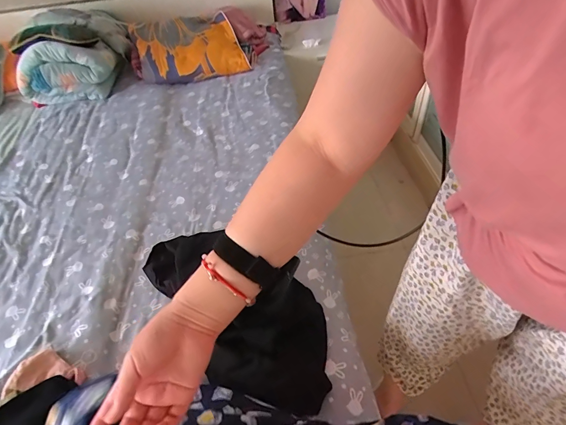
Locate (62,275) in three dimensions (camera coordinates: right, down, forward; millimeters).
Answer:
(-538, 154, 852)

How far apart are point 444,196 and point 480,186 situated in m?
0.202

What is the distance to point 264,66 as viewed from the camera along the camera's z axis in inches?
62.35

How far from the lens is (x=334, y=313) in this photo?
739 millimetres

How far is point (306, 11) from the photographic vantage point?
1.966 metres

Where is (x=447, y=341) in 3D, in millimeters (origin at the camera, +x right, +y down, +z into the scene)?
(282, 221, 597)

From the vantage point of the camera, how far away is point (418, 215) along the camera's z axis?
183.9cm

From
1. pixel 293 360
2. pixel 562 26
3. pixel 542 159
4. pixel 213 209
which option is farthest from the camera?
pixel 213 209

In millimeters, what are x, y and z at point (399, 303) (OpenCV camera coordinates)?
(220, 171, 658)

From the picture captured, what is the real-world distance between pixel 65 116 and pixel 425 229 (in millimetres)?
1421

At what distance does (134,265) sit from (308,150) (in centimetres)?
68.8

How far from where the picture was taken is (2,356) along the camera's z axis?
28.21 inches

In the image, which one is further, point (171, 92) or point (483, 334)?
point (171, 92)

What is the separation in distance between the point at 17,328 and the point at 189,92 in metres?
1.084

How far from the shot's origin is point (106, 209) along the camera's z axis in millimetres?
1002

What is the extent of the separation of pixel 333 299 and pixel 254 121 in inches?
30.66

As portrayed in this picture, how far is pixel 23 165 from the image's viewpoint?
45.98 inches

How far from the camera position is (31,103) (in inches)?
58.05

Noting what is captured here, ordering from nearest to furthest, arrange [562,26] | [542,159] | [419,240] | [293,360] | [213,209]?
[562,26] < [542,159] < [419,240] < [293,360] < [213,209]

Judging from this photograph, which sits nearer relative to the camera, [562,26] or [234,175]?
[562,26]

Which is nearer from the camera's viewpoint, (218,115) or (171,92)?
(218,115)

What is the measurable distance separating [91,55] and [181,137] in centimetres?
58.2

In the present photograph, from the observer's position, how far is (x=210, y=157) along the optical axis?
117.7cm
